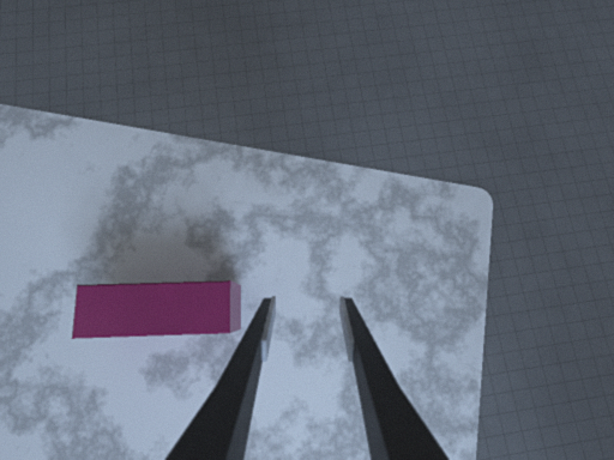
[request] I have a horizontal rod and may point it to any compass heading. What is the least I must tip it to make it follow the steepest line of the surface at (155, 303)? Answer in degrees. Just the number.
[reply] 0
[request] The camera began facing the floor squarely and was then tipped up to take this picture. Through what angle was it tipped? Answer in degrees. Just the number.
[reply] 12
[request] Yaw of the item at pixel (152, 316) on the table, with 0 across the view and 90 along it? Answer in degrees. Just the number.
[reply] 2
